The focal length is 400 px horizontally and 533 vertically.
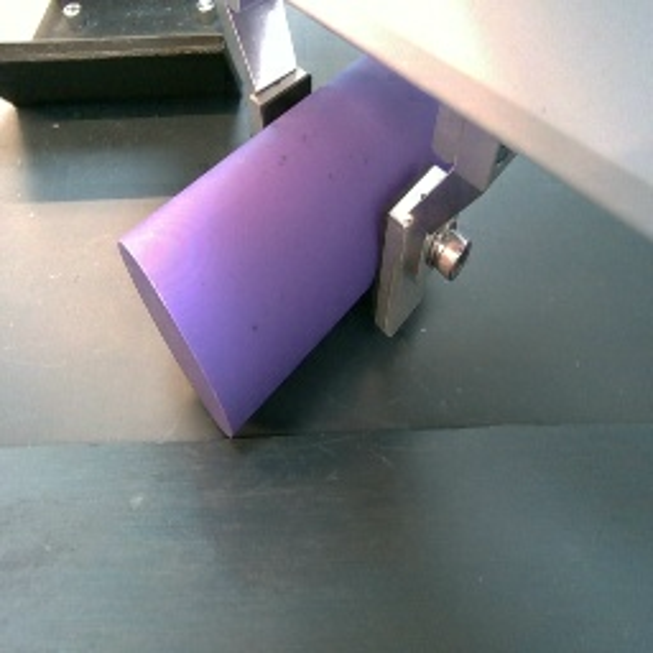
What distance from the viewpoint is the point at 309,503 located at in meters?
0.093

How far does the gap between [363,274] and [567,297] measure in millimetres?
84

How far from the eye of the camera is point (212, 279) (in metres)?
0.104

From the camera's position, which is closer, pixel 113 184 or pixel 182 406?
pixel 182 406

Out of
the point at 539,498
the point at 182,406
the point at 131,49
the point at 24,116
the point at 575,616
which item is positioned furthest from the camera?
the point at 24,116

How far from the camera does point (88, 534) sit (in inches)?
3.41

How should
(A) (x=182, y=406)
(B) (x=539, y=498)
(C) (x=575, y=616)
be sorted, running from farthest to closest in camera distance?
(A) (x=182, y=406), (B) (x=539, y=498), (C) (x=575, y=616)

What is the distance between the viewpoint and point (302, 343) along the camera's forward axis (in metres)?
0.123

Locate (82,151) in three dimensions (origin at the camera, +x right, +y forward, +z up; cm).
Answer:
(-11.4, 19.1, 6.4)

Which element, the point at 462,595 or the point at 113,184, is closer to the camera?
the point at 462,595

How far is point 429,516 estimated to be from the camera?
0.088m

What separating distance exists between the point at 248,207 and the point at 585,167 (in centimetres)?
7.9

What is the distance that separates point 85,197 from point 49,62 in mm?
44

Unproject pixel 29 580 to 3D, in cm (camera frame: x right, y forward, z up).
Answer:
(-5.6, 7.6, -3.7)

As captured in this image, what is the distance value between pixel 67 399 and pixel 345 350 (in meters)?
0.099

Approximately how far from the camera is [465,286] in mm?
155

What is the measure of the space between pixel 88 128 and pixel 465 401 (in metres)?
0.200

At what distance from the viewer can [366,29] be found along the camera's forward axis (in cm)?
8.0

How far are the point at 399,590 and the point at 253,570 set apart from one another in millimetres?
28

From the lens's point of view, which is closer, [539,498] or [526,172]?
[539,498]

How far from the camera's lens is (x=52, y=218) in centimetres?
17.3

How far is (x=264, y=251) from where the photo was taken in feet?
0.360

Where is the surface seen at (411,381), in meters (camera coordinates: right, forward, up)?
(0.032, 0.139, -0.014)
